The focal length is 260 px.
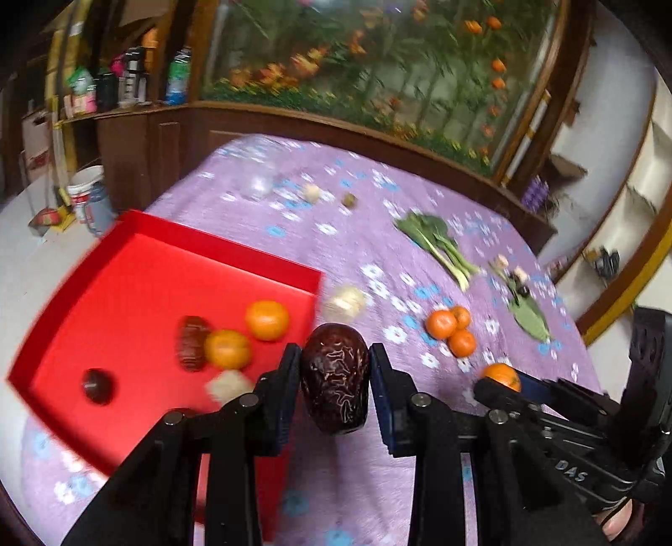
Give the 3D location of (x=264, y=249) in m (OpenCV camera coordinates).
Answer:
(-0.084, -0.040, 0.301)

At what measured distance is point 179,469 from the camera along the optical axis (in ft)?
0.149

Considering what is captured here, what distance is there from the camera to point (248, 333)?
0.213m

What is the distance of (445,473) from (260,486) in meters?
0.148

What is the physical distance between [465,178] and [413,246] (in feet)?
3.933

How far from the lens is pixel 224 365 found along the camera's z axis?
169mm

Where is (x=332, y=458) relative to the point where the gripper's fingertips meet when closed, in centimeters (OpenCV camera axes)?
(-0.2, 9.7, 3.2)

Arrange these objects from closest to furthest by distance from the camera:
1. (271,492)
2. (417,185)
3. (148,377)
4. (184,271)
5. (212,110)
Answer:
(271,492) < (148,377) < (184,271) < (417,185) < (212,110)

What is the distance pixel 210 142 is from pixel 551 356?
1.581 meters

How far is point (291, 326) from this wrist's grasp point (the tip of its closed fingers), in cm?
11.1

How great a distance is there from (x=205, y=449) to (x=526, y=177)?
1.884 meters

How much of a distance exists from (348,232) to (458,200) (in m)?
0.464

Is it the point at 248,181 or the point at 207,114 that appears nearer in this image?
the point at 248,181

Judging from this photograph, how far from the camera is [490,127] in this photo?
110.9 cm

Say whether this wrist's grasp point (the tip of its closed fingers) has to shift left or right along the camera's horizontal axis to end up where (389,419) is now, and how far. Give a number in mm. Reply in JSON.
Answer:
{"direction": "right", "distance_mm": 17}

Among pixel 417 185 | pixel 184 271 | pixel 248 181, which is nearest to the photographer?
pixel 184 271

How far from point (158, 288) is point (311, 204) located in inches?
10.66

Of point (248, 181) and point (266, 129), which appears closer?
point (248, 181)

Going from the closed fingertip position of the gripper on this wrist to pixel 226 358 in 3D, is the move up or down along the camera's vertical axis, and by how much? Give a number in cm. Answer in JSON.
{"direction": "down", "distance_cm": 1.9}

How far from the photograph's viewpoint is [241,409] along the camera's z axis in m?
0.071

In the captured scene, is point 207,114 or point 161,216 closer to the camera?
point 161,216

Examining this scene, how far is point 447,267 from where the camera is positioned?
37.4 cm

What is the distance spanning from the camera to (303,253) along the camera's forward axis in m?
0.312

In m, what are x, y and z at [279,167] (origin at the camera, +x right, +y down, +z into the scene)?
(-0.110, -0.230, 0.470)

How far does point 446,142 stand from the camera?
120.5 cm

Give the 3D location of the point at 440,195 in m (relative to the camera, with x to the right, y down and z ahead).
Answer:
(0.284, -0.237, 0.629)

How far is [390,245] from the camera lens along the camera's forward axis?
1.251ft
